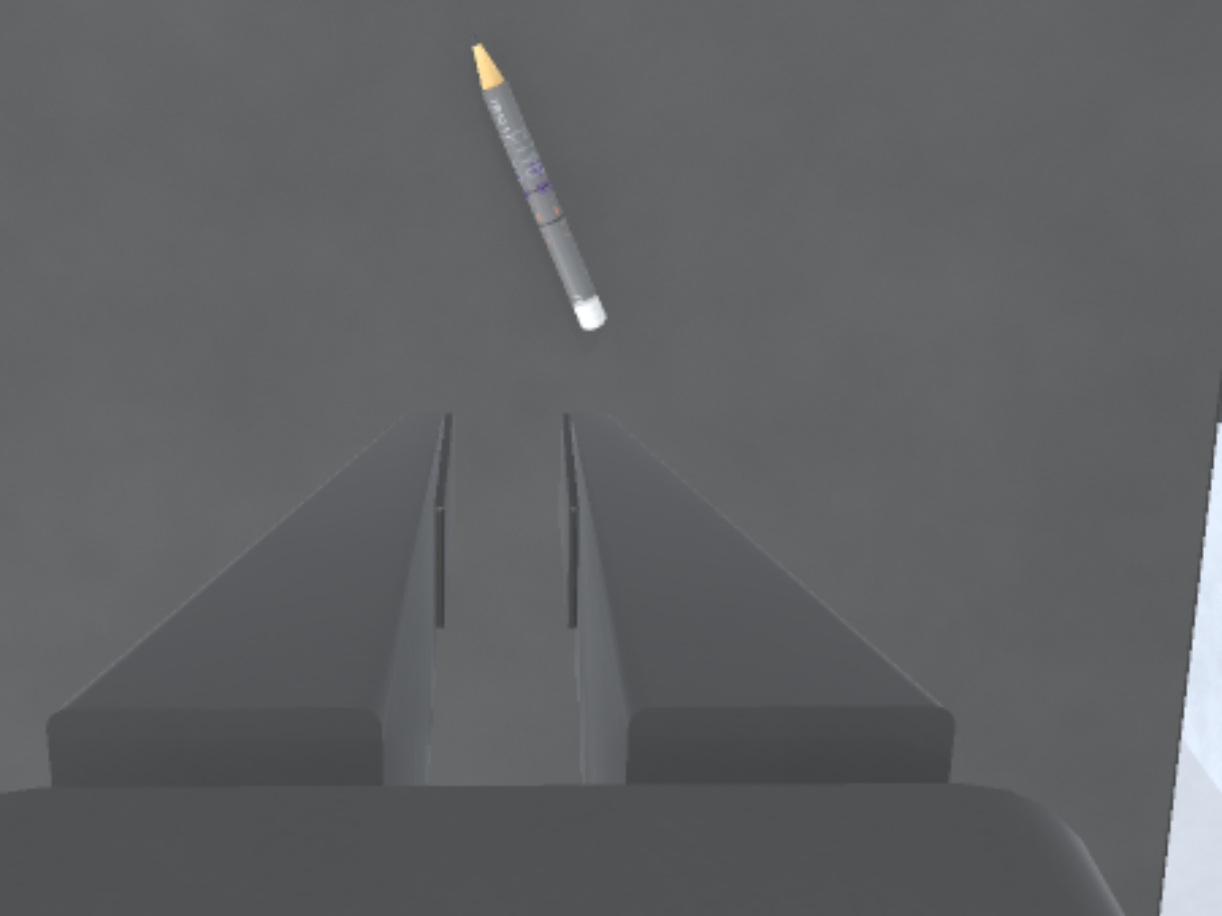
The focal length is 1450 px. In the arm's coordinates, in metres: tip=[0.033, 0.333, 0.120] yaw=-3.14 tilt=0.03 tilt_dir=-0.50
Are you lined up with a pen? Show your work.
Pen: at (537, 191)
Spot straight below the gripper: (530, 146)
Error right in the picture ~ 0.002 m
Error up in the picture ~ -0.012 m
Picture right, in the arm's axes = (cos(yaw), sin(yaw)) = (cos(-3.14), sin(-3.14)) = (-1.000, -0.002)
Picture up, in the arm's axes = (-sin(yaw), cos(yaw)) = (0.002, -1.000)
Move = error right * picture right + error up * picture up = 0.002 * (-1.000, -0.002) + (-0.012) * (0.002, -1.000) = (-0.002, 0.012) m
New position = tip + move = (0.033, 0.333) + (-0.002, 0.012) = (0.031, 0.345) m
Distance to move = sqrt((-0.002)**2 + 0.012**2) = 0.012 m
Lined up (within 0.02 m)? 0.012 < 0.02, so yes
